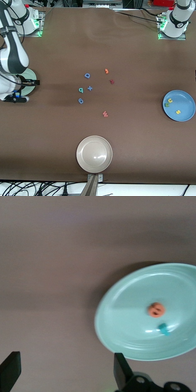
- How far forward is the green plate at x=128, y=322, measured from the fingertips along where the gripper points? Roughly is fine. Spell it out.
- thirteen centimetres
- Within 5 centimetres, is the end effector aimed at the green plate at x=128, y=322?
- no
